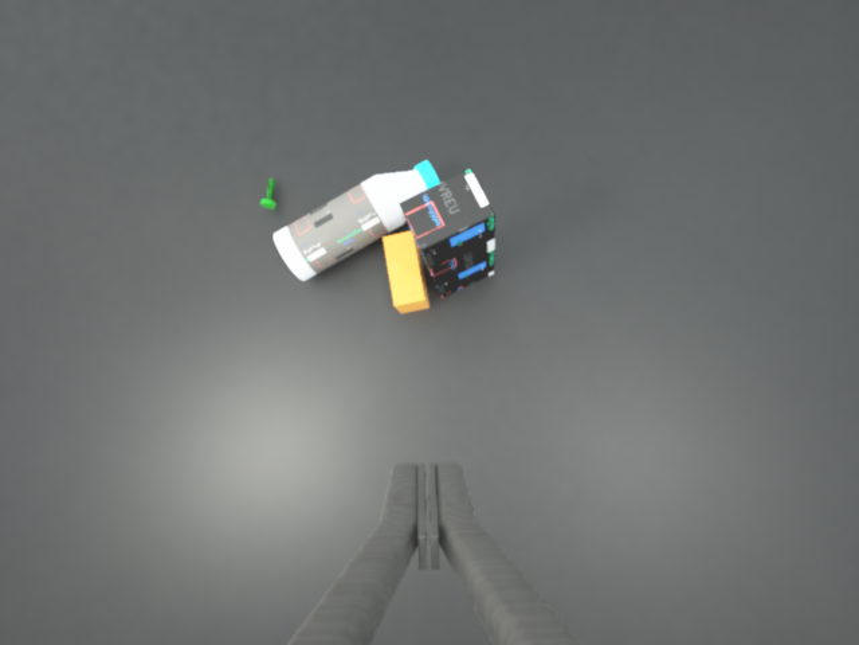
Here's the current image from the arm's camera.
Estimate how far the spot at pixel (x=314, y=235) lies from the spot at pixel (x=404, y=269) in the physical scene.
8.7 cm.
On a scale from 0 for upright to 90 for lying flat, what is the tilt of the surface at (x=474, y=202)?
90 deg.
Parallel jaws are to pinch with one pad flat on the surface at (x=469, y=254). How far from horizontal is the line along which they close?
0 deg.
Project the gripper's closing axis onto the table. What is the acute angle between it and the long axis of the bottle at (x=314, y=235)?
27 deg.
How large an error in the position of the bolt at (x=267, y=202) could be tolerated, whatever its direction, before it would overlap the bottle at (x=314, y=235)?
4.5 cm.
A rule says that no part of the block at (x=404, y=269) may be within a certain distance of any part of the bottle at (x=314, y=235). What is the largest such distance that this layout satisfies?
0.7 cm.
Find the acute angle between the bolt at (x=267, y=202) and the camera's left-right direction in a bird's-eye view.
85 deg.
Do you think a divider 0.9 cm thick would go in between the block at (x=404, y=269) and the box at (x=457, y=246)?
Nope.
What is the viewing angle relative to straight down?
13 deg.
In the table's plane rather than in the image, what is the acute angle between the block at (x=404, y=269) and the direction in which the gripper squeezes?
81 deg.
